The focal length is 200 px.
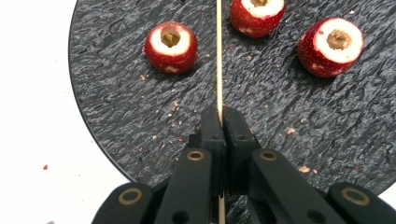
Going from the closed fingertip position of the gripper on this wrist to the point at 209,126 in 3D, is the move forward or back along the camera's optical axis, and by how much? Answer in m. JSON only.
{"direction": "back", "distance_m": 0.028}

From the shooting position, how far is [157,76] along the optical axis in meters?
0.121

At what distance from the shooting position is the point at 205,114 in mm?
109

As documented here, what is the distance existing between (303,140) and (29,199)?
162 mm

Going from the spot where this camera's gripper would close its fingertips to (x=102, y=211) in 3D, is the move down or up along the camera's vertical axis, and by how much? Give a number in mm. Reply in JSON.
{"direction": "down", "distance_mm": 19}

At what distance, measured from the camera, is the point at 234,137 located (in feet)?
0.252

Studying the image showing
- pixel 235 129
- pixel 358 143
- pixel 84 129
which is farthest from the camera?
pixel 84 129

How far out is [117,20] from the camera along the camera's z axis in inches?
4.86

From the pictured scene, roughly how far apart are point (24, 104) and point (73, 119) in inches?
1.40

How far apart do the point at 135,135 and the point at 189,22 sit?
0.079 m

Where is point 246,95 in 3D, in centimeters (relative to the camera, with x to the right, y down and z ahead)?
(2.9, -1.0, 12.0)

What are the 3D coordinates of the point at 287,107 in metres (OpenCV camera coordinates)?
(0.052, -0.003, 0.118)

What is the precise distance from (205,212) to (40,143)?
4.98 inches

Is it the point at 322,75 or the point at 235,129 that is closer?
the point at 235,129

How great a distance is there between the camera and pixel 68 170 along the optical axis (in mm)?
122

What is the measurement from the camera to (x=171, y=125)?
4.44 inches

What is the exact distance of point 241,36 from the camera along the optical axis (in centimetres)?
12.9

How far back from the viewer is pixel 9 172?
0.122 m

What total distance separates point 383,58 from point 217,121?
109 mm

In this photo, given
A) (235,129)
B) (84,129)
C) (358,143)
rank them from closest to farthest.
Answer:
1. (235,129)
2. (358,143)
3. (84,129)

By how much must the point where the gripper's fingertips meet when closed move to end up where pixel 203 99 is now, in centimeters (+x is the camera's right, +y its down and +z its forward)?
(-0.7, -1.5, 0.6)

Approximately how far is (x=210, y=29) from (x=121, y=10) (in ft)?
0.185

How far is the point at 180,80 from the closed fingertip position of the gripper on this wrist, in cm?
3.4

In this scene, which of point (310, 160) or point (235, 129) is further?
point (310, 160)

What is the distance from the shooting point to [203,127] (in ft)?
0.279

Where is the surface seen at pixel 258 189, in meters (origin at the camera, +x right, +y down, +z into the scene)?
(0.020, 0.026, 0.066)
